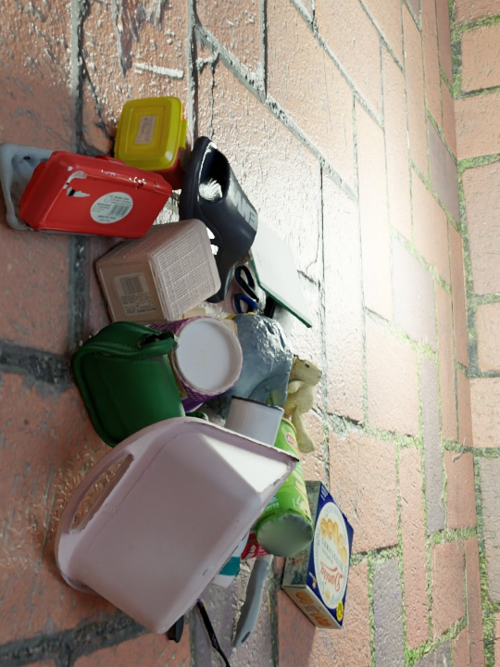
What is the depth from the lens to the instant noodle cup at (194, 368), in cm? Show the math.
Edges: (156, 324), (192, 412)
True span across the line of sight ≈ 10.2 cm
Span in the image = √((192 − 156)² + (412 − 324)²) = 95 px
Focal length ≈ 850 px
Distance = focal length × true span / span in the image = 850 × 10.2 / 95 = 91.3 cm
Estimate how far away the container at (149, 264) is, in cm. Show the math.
Edges: (100, 288), (215, 260)
True span across the line of sight ≈ 12.9 cm
Span in the image = √((215 − 100)² + (288 − 260)²) = 118 px
Distance = focal length × true span / span in the image = 850 × 12.9 / 118 = 92.9 cm
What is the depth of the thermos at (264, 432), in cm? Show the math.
Edges: (263, 404), (213, 584)
True span across the line of sight ≈ 22.6 cm
Span in the image = √((263 − 213)² + (584 − 404)²) = 187 px
Distance = focal length × true span / span in the image = 850 × 22.6 / 187 = 102.7 cm
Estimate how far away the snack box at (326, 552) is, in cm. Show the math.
Edges: (325, 486), (310, 621)
True span across the line of sight ≈ 21.9 cm
Span in the image = √((325 − 310)² + (621 − 486)²) = 136 px
Distance = focal length × true span / span in the image = 850 × 21.9 / 136 = 136.9 cm
